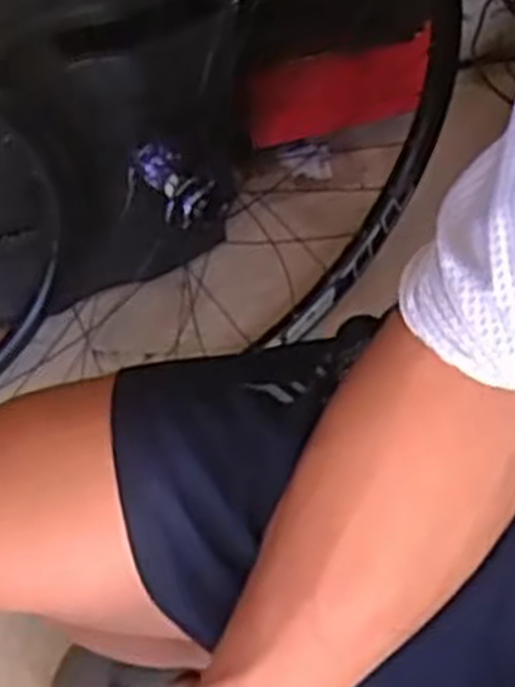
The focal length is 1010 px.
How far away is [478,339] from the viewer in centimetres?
38.0

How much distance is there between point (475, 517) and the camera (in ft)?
1.383

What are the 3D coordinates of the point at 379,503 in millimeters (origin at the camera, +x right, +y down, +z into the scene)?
(47, 62, 413)

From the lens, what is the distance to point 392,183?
100.7cm

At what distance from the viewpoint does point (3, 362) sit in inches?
38.35

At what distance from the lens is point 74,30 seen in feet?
2.439

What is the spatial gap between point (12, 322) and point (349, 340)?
0.582 meters

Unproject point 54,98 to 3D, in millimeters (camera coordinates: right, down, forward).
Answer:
(-156, -188, 750)

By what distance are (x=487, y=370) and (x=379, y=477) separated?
6.1 cm

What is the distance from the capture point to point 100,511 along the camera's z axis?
48.2cm

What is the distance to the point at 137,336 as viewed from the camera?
1067mm

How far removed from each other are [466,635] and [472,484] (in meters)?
0.102

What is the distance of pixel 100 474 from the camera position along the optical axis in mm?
481

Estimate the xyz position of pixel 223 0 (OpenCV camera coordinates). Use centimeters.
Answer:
(-2.7, -27.9, 79.4)

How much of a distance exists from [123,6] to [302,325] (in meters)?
0.420

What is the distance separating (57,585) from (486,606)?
0.198m

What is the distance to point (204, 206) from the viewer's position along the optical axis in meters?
0.798
